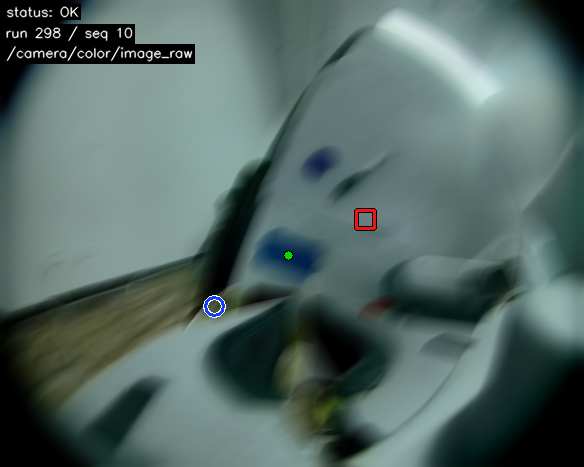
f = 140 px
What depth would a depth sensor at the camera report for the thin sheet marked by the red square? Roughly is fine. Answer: Around 6 inches
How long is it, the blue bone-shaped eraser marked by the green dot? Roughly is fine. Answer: Around 3 inches
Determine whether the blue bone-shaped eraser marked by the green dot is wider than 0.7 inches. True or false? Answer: True
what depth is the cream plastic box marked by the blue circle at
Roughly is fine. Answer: Around 5 inches
